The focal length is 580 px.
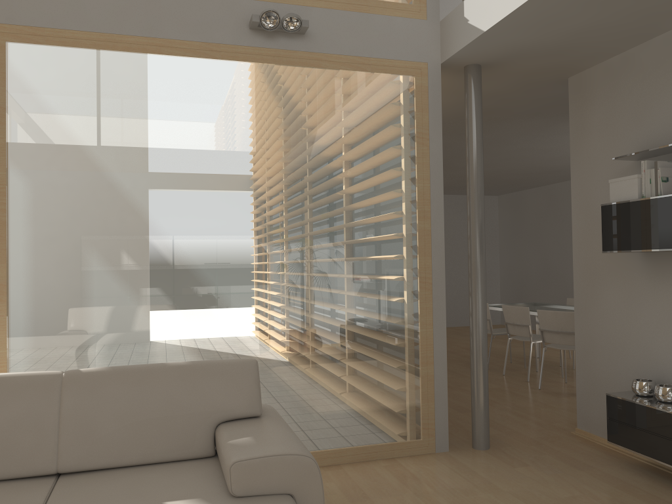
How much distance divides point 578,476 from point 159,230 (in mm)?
2937

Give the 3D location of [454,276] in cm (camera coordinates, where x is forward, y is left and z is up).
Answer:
(1190, -242, -50)

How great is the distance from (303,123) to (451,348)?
5.95 meters

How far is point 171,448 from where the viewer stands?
8.53 ft

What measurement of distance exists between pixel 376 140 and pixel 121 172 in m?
1.64

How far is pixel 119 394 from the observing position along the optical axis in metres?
2.63

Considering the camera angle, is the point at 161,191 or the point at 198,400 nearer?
the point at 198,400

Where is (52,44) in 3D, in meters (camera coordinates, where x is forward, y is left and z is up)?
(3.37, 1.64, 1.20)

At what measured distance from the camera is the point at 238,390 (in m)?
2.77

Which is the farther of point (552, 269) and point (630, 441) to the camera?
point (552, 269)

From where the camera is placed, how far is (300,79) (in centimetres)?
379

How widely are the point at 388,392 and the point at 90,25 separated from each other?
2943mm

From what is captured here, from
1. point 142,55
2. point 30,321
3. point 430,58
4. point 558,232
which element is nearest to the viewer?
point 30,321

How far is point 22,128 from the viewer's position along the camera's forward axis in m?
3.32

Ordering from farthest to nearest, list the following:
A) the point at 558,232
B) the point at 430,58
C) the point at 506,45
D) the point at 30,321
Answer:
the point at 558,232 > the point at 430,58 > the point at 506,45 > the point at 30,321

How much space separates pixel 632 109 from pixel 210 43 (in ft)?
9.09

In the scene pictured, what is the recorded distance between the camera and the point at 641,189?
136 inches

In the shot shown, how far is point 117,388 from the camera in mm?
2636

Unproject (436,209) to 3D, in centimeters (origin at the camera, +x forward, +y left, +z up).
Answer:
(404, -70, 29)

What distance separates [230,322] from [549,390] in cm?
372

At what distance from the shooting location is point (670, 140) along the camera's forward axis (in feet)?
11.7

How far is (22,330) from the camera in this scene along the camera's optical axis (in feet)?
10.8
